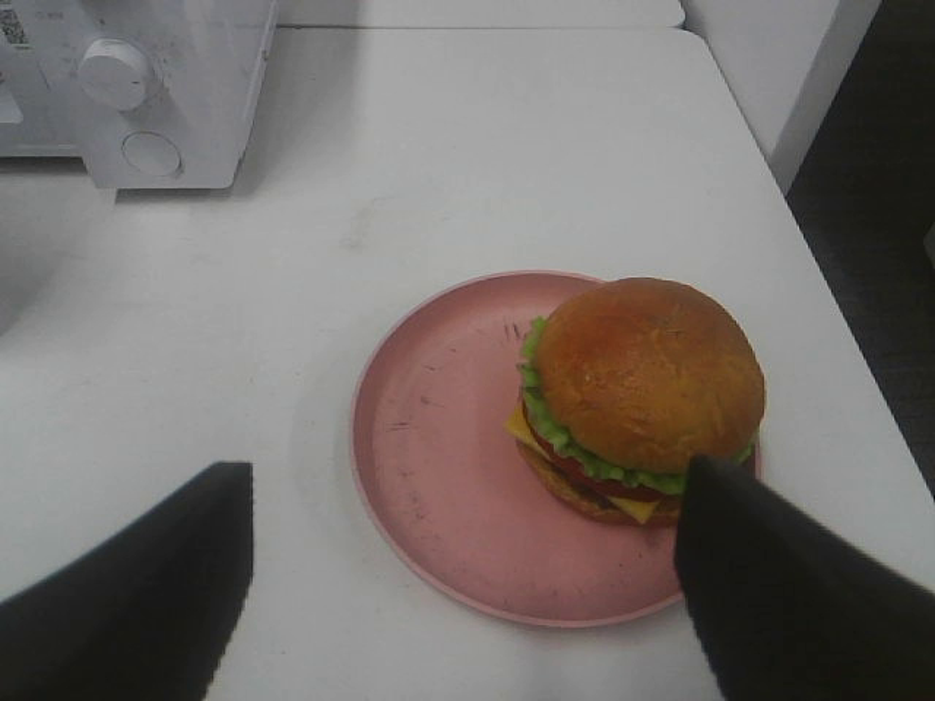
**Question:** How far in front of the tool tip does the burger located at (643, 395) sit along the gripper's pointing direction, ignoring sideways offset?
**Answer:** Roughly 16.5 cm ahead of the tips.

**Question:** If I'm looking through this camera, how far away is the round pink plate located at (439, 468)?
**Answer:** Approximately 37.5 cm.

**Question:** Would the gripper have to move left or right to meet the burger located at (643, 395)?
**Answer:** Right, as far as I can tell.

